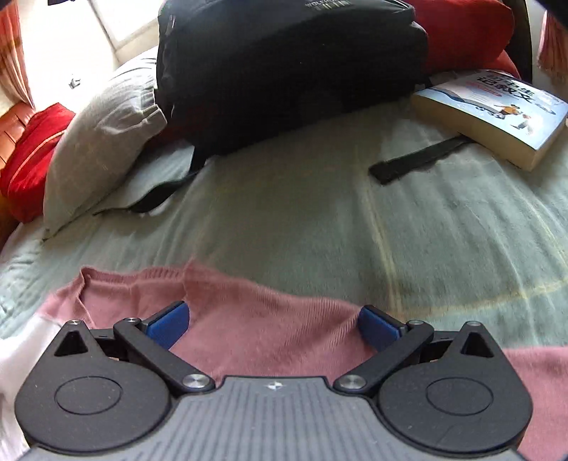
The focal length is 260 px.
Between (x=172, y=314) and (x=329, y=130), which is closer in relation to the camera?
(x=172, y=314)

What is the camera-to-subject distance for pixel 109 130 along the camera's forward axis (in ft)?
1.187

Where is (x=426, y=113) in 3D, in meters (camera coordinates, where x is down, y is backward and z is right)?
(-0.165, -0.264, 0.192)

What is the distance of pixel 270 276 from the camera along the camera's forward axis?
185 mm

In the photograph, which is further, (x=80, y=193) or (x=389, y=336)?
(x=80, y=193)

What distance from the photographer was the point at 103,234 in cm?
33.7

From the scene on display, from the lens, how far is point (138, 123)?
0.356 meters

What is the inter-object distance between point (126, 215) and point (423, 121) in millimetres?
420

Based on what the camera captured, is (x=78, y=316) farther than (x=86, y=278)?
No

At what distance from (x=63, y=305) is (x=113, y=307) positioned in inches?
4.37

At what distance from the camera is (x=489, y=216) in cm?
15.5

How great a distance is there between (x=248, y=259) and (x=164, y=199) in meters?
0.181

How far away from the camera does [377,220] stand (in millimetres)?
186

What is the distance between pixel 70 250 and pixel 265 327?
0.412 metres

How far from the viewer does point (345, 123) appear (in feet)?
0.965

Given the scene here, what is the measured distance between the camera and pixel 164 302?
0.192 m

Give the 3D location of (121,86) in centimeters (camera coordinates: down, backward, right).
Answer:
(-33.5, -42.0, -32.7)

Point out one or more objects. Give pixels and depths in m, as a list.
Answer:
- green bedspread (320, 220): 0.205 m
